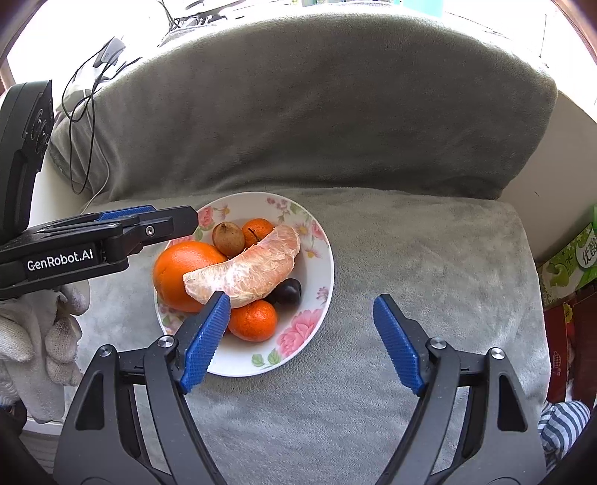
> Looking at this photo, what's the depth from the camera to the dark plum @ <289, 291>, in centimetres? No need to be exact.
18 centimetres.
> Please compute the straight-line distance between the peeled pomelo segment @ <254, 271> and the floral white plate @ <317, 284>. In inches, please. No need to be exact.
2 inches.
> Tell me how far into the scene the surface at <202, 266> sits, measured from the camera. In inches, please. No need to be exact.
7 inches.
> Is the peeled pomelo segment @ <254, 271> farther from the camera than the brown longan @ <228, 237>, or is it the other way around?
The brown longan.
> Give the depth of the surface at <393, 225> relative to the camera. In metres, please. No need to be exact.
0.23 metres.
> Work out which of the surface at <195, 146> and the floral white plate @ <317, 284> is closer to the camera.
The floral white plate @ <317, 284>.
